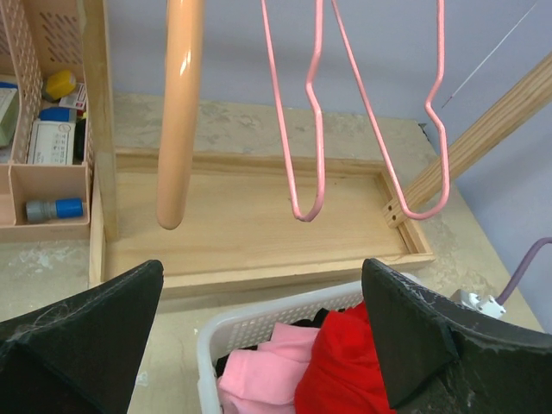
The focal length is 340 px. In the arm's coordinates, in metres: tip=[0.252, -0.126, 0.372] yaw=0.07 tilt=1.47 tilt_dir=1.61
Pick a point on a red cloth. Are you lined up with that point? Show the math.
Red cloth: pixel (341, 381)
Spot straight below the gripper: (178, 389)
Gap right in the picture ≈ 0.126 m
Gap up in the picture ≈ -0.014 m, after correcting for the viewing angle (in raw pixels, the point is above the landing spot)
Picture right, in the arm's axes = (cos(yaw), sin(yaw)) = (cos(0.07), sin(0.07)) = (0.998, 0.070)
Picture up, in the arm's axes = (-sin(yaw), cos(yaw)) = (-0.070, 0.998)
Move = gap right × picture right + gap up × picture up = 0.126 × (0.998, 0.070) + (-0.014) × (-0.070, 0.998) = (0.127, -0.005) m
Goal = tip + move = (0.252, -0.126) + (0.127, -0.005) = (0.379, -0.131) m
Distance to move = √(0.127² + (-0.005)²) = 0.127 m
Lined up (within 0.02 m)? 0.127 ≥ 0.02, so no
